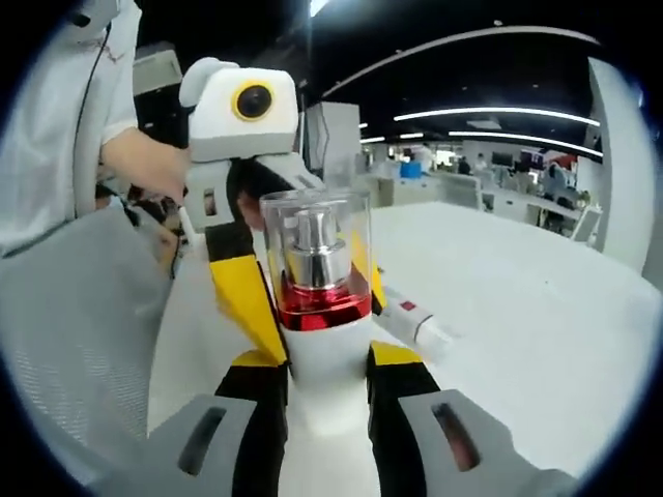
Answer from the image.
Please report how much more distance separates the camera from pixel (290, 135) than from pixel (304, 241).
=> 6.2 centimeters
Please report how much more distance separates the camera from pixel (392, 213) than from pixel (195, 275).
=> 42.8 centimeters
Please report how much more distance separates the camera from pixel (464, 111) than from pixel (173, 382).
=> 320.3 centimeters
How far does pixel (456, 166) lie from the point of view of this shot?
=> 420.0 centimeters
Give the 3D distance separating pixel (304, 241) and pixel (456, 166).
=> 544.1 centimeters
